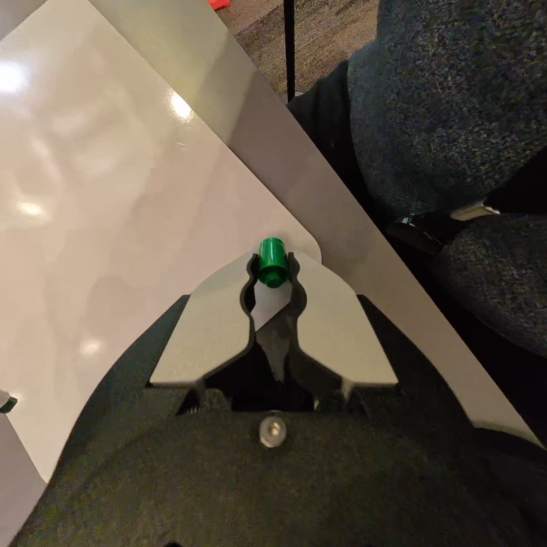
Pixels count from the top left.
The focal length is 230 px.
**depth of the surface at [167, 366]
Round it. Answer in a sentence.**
The range from the camera to the surface at [167, 366] is 0.07 meters.

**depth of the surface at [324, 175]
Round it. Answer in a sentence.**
The range from the camera to the surface at [324, 175] is 0.15 meters.

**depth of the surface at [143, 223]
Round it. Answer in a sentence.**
The range from the camera to the surface at [143, 223] is 0.16 meters.

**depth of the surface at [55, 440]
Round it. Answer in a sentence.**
The range from the camera to the surface at [55, 440] is 0.15 meters.

